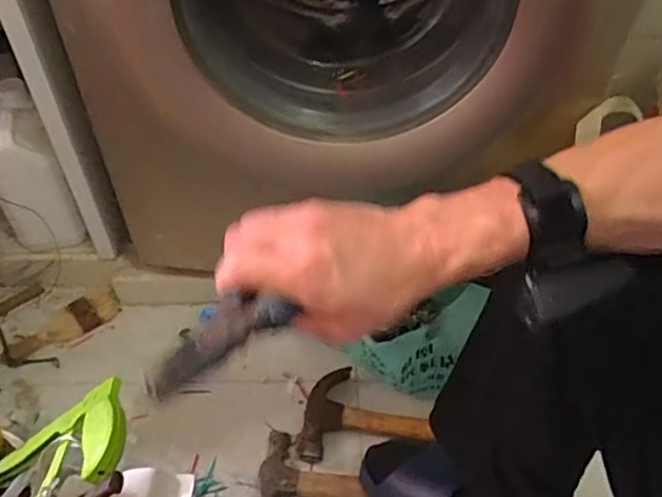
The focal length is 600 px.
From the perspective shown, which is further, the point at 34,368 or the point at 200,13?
the point at 34,368

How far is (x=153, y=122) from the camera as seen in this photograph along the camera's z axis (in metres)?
0.680

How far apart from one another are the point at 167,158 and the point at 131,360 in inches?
13.05

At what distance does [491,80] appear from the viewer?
0.625 m

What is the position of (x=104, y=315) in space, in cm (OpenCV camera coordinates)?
(-36.4, 10.8, 95.7)

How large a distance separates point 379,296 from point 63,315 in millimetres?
760

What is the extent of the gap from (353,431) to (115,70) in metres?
0.563

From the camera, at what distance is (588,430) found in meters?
0.515

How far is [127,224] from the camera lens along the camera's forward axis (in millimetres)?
837

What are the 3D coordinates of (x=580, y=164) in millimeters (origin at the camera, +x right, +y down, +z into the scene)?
(158, -53, 377)

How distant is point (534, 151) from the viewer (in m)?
0.733

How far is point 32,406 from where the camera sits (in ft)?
2.818

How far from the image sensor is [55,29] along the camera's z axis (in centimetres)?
61.9

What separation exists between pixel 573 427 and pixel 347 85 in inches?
17.79

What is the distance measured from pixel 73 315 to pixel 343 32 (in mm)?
667

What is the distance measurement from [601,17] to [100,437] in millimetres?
804

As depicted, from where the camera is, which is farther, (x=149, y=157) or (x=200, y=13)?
(x=149, y=157)

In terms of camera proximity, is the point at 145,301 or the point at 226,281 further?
the point at 145,301

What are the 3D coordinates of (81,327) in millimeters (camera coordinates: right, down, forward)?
(-397, 125, 948)

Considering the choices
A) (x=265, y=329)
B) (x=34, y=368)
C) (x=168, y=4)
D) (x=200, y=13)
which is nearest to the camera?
(x=265, y=329)

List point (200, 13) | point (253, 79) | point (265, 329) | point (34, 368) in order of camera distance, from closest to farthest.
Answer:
point (265, 329) < point (200, 13) < point (253, 79) < point (34, 368)

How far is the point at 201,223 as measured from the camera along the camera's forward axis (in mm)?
806

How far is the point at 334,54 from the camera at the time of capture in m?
1.091
